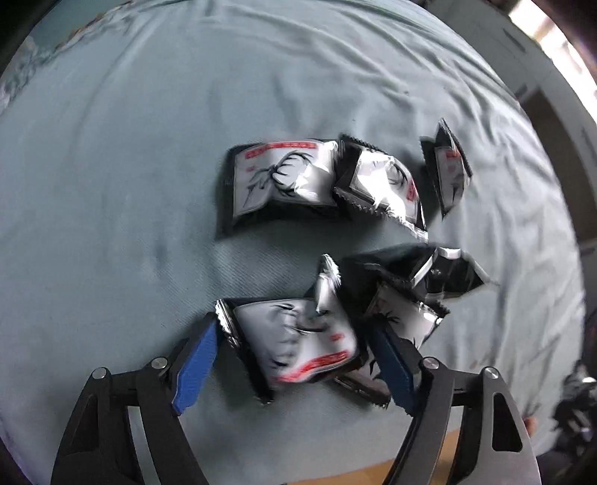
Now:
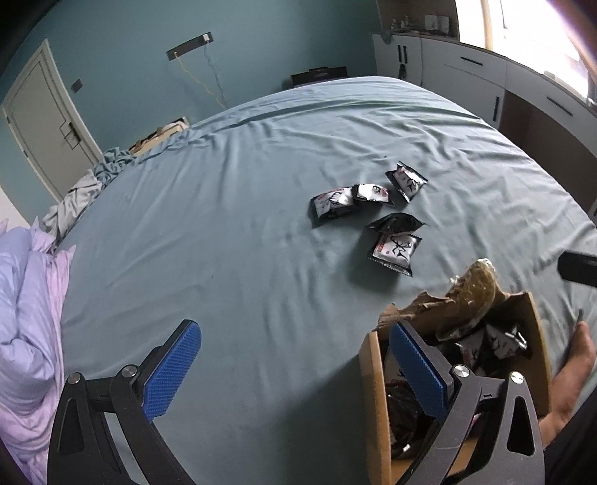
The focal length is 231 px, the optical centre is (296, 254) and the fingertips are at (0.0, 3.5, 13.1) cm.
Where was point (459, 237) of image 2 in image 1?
[486, 308]
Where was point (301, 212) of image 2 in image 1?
[199, 184]
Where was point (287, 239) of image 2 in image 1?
[157, 261]
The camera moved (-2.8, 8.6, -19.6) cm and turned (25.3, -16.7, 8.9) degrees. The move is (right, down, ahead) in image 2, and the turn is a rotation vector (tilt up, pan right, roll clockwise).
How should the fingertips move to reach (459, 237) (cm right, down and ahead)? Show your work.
Same point in image 1: (486, 308)
Lens distortion: too large to triangulate
Estimated depth ≈ 25.7 cm
Right of the camera ≈ 22.4 cm
Down from the camera ≈ -2.3 cm
Offset = (right, down, depth) − fingertips = (22.4, -2.3, 25.7) − (0.0, 3.5, 13.1) = (22.4, -5.8, 12.6) cm
Between the fingers? no
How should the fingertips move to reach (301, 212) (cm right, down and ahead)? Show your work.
Same point in image 1: (199, 184)
Lens distortion: large, but it mostly cancels out here
Corrected for the turn = (199, 184) rotated by (-25.3, 16.7, -8.9) degrees = (272, 299)
Disparity in y = 299 − 212 = 87 px
Pixels from centre = 299 − 254 = 45 px
Depth = (focal length × move down − pixels from centre × move ahead) / disparity = (231 × 8.6 − 45 × (-19.6)) / 87 = (1986.6 − (-882)) / 87 = 2868.6 / 87 = 33.0 cm
Right of the camera = (x − centre x) × depth / focal length = (301 − 296) × 33.0 / 231 = 0.7 cm
Down from the camera = (y − centre y) × depth / focal length = (212 − 254) × 33.0 / 231 = -6.0 cm
Offset = (right, down, depth) − fingertips = (0.7, -6.0, 33.0) − (0.0, 3.5, 13.1) = (0.7, -9.5, 19.9) cm
Between the fingers? no
